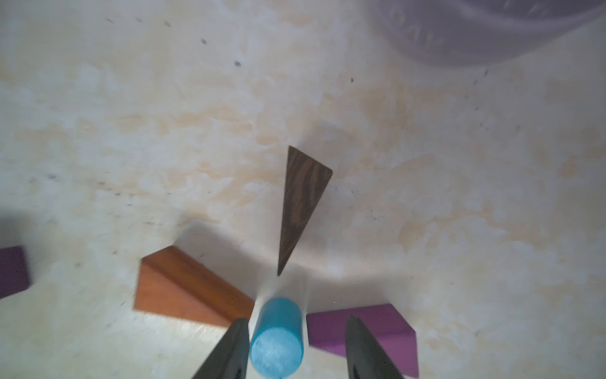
In the wrist camera view, aligning the jaws with the blue cylinder located at (277, 337) takes a move of 1 centimeter left and 2 centimeters down.
The in-plane displacement between the gripper axis and the purple wedge located at (376, 327) amounts to 4 centimeters right and 3 centimeters down.
Counting only the direction the gripper points, the purple wedge located at (376, 327) is ahead of the jaw tips by 2 centimeters.
Distance from the claw tips to the orange-brown wedge located at (187, 292) is estimated at 6 centimeters.
